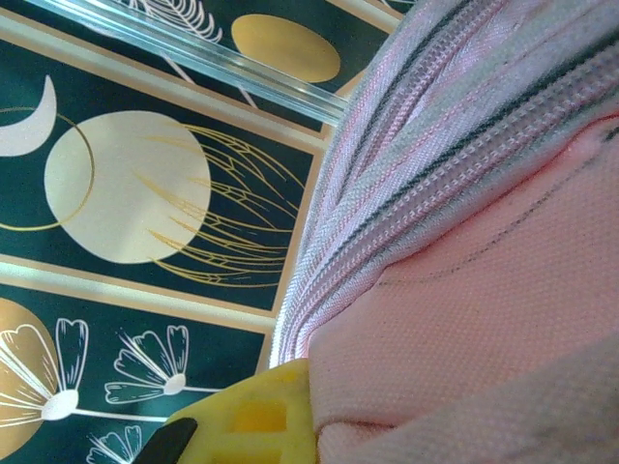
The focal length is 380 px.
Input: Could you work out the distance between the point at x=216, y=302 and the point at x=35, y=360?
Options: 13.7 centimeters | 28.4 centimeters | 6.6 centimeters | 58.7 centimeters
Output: 28.4 centimeters
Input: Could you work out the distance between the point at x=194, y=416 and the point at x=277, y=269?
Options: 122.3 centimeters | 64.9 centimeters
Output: 64.9 centimeters
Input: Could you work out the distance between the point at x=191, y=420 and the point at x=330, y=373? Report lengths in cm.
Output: 2.8 centimeters
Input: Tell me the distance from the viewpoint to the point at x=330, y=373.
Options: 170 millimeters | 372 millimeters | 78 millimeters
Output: 78 millimeters
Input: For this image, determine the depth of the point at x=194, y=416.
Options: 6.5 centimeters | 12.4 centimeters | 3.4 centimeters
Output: 6.5 centimeters
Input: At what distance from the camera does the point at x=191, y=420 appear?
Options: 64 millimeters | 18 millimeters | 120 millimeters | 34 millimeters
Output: 64 millimeters
